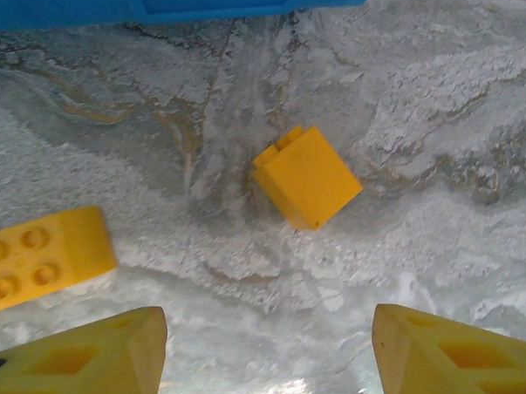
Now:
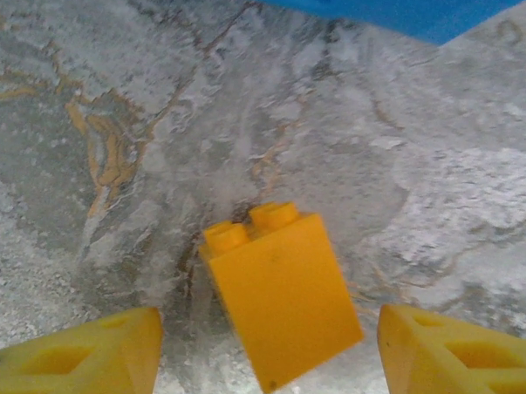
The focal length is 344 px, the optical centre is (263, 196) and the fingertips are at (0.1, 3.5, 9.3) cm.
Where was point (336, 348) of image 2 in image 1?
[347, 197]
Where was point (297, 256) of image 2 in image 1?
[309, 151]
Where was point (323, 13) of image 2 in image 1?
[283, 11]
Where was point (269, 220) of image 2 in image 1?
[288, 137]
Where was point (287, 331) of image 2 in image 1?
[316, 193]
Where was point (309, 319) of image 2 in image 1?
[327, 184]
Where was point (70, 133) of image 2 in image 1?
[160, 128]
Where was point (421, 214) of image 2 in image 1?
[390, 117]
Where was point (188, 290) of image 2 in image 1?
[253, 201]
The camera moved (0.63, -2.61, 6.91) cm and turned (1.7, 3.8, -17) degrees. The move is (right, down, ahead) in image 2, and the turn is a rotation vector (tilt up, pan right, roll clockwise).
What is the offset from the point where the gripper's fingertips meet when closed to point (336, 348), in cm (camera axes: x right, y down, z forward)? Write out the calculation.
Match in image 1: (347, 197)
Lens distortion: small
Without the rotation = (347, 197) rotated by (-1.7, -3.8, 17) degrees = (318, 228)
Shift in y = 228 - 348 = -120 px
Pixels from centre = 228 - 196 = 32 px
Depth = (focal length · move down - pixels from centre · move ahead) / shift = (344 · (-2.61) - 32 · 6.91) / (-120) = (-897.84 - 221.12) / (-120) = -1118.96 / (-120) = 9.3 cm
Right of the camera = (x - centre x) · depth / focal length = (336 - 263) · 9.3 / 344 = 2.0 cm
Down from the camera = (y - centre y) · depth / focal length = (348 - 196) · 9.3 / 344 = 4.1 cm
From the fingertips = (right, down, depth) - fingertips = (2.0, 4.1, 9.3) - (0.1, 3.5, 9.3) = (1.9, 0.6, 0.0) cm
Is that point where the fingertips would close? yes
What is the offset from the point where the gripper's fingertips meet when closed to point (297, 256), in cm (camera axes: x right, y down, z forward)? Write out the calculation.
Match in image 1: (309, 151)
Lens distortion: small
Without the rotation = (309, 151) rotated by (-1.7, -3.8, 17) degrees = (296, 173)
Shift in y = 173 - 256 = -83 px
Pixels from centre = 173 - 196 = -23 px
Depth = (focal length · move down - pixels from centre · move ahead) / shift = (344 · (-2.61) - (-23) · 6.91) / (-83) = (-897.84 - (-158.93)) / (-83) = -738.91 / (-83) = 8.9 cm
Right of the camera = (x - centre x) · depth / focal length = (297 - 263) · 8.9 / 344 = 0.9 cm
Down from the camera = (y - centre y) · depth / focal length = (256 - 196) · 8.9 / 344 = 1.6 cm
From the fingertips = (right, down, depth) - fingertips = (0.9, 1.6, 8.9) - (0.1, 3.5, 9.3) = (0.8, -1.9, -0.4) cm
Is that point where the fingertips would close? no
